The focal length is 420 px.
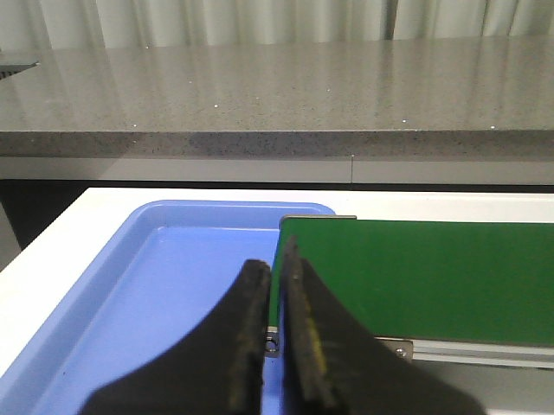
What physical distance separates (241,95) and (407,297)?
50.9cm

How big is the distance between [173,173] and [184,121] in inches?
3.23

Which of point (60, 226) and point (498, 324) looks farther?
point (60, 226)

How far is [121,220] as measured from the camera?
0.590 m

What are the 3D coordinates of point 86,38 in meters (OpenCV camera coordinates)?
(-0.545, -0.428, 1.222)

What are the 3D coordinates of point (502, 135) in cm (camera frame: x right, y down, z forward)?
(29.0, -6.8, 55.2)

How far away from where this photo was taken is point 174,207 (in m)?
0.555

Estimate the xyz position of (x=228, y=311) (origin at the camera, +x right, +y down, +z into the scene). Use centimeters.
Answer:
(-0.9, 2.3, 8.0)

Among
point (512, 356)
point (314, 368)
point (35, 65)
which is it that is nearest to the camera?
point (314, 368)

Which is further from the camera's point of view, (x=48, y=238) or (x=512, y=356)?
(x=48, y=238)

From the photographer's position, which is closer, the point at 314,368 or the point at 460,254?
the point at 314,368

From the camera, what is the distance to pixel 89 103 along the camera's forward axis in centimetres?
75.5

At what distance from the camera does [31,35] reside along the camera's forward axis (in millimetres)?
1241

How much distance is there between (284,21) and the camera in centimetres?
109.7

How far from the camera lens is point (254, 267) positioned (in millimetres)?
102

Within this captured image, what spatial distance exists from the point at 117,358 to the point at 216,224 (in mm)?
210

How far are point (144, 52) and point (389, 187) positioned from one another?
0.800 m

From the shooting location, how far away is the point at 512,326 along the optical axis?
1.004ft

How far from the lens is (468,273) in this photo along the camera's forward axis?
357mm

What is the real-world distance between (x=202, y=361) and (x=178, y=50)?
1.151m

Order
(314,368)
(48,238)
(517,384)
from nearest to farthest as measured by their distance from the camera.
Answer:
(314,368) → (517,384) → (48,238)

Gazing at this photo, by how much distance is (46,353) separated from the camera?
36.4 centimetres

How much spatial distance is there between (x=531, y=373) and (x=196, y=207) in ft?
1.283
